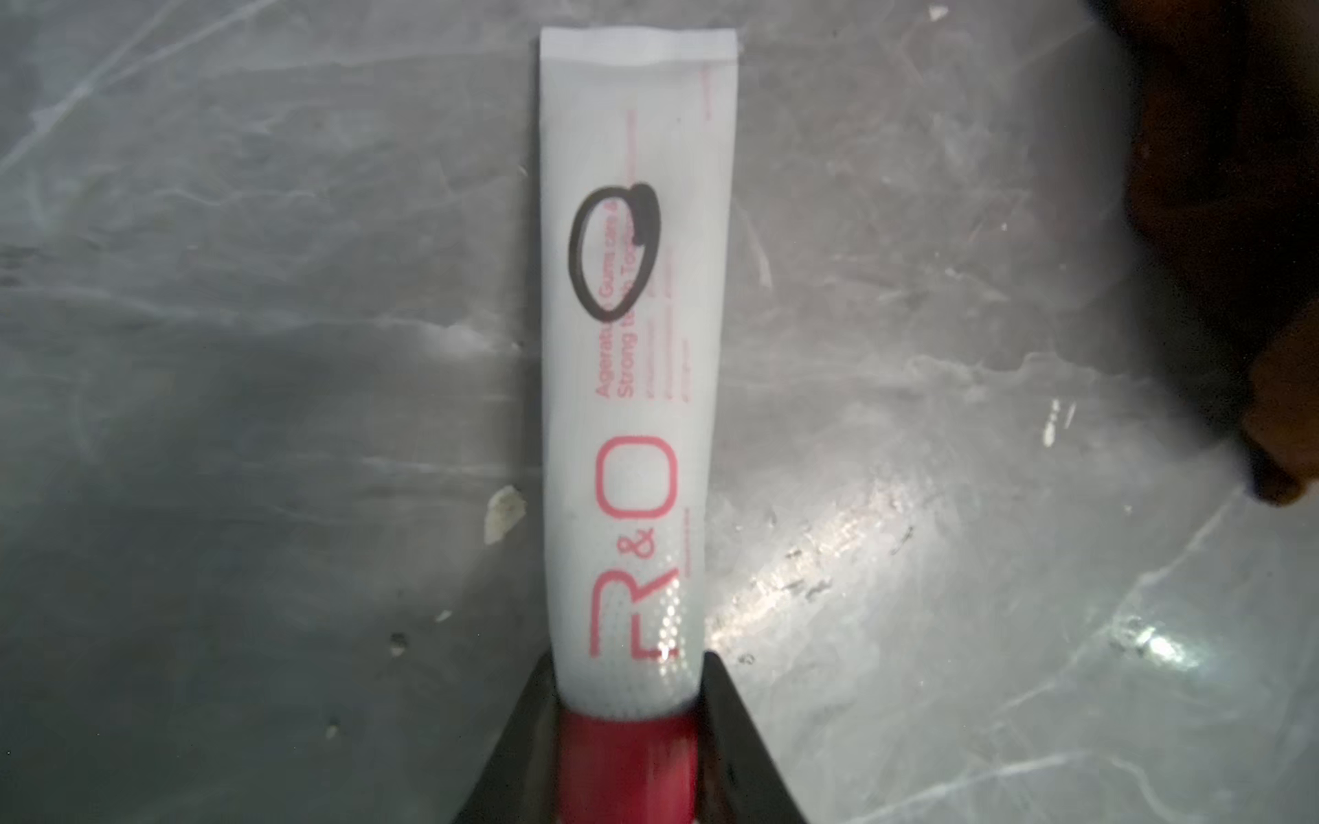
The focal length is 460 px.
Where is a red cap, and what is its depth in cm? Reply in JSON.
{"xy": [625, 762], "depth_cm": 7.8}
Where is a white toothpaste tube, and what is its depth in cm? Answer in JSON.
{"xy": [639, 90], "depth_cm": 10.4}
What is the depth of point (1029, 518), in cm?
12.4
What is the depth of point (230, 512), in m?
0.106
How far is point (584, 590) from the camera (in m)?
0.084
